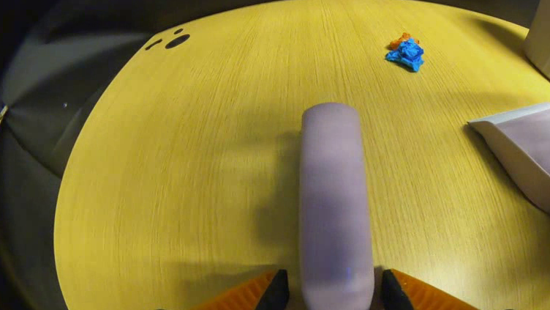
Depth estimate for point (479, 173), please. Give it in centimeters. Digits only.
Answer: 14.0
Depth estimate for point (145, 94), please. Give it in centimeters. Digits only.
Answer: 29.5
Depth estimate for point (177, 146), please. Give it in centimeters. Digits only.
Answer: 22.1
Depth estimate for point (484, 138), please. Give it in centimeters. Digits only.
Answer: 15.0
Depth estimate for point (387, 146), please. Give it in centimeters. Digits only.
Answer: 17.3
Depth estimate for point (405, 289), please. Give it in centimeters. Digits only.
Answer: 9.3
